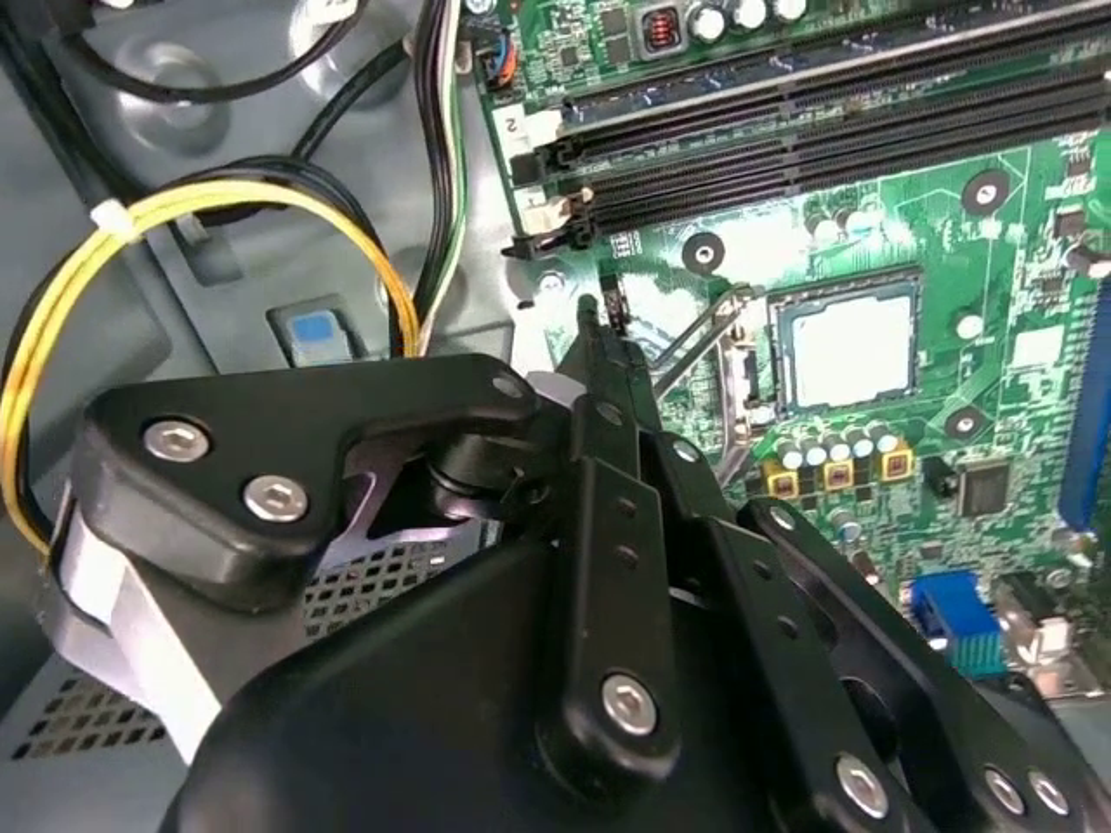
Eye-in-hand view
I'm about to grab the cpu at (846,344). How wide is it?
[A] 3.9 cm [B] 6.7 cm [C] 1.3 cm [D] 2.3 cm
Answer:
[A]
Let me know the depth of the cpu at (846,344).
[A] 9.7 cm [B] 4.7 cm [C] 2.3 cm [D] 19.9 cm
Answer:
[D]
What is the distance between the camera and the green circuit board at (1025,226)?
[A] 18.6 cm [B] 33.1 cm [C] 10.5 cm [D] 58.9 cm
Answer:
[A]
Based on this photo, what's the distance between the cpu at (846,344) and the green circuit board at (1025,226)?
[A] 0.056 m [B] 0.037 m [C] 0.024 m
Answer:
[A]
